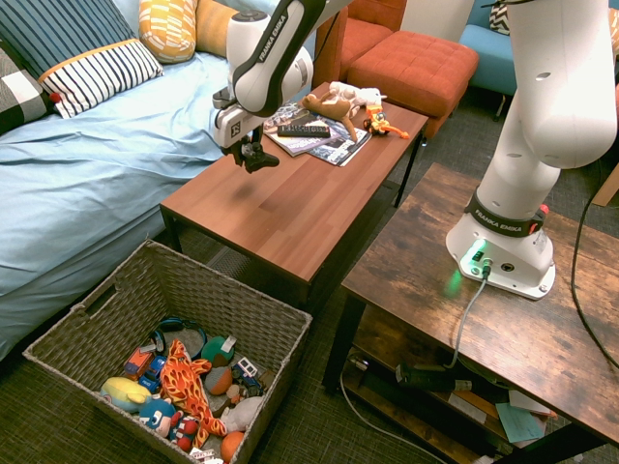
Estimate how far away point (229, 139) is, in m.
0.819
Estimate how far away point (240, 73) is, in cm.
74.7
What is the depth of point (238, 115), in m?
0.802
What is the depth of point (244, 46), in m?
0.703
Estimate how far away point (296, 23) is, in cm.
57.9
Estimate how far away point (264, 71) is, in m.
0.638
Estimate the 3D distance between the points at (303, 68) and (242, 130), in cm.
21.3
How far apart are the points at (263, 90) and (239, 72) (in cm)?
12.9
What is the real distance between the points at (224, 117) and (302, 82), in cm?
18.4
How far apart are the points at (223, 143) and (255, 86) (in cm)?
19.3
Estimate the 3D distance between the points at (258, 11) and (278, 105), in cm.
19.3
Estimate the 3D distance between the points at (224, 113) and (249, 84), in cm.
14.2
